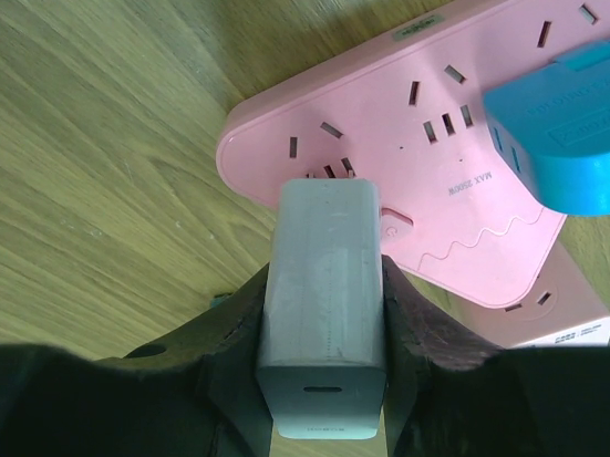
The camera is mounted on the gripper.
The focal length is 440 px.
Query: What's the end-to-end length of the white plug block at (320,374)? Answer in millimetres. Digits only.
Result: 73
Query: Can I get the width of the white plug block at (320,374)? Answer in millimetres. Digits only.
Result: 28
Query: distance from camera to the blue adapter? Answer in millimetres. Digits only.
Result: 96
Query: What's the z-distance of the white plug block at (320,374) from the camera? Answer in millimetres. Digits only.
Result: 97
